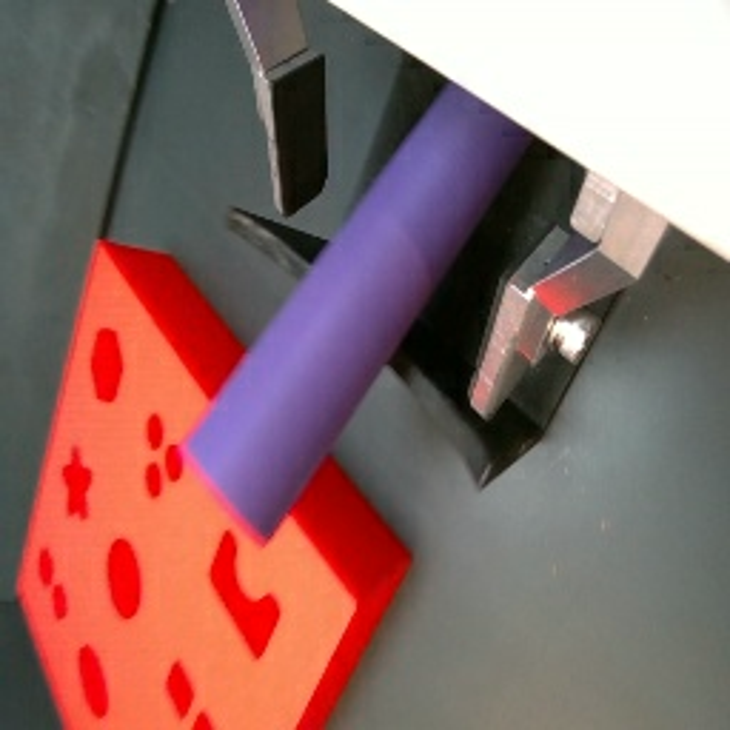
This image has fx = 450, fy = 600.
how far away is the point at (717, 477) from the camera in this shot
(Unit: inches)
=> 5.9 in.
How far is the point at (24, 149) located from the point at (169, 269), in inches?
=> 5.6 in.
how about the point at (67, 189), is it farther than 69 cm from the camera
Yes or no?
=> No.
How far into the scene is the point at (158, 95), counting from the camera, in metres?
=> 0.320 m.
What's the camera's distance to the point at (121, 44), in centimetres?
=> 31.2 cm.
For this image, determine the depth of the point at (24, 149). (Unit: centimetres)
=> 32.5 cm.
